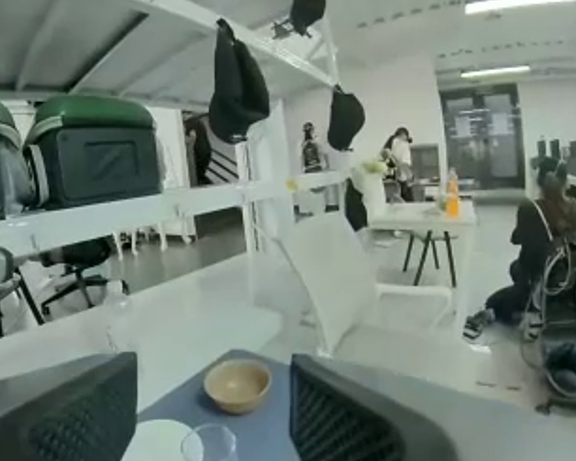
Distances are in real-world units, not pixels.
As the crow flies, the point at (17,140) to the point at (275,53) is 0.7 metres.
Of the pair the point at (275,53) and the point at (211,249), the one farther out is the point at (211,249).
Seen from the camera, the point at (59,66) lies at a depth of 0.6 metres.
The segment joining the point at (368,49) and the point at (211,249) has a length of 3.8 metres.
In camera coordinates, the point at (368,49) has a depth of 4.0 metres.
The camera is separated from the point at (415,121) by 4.4 metres.
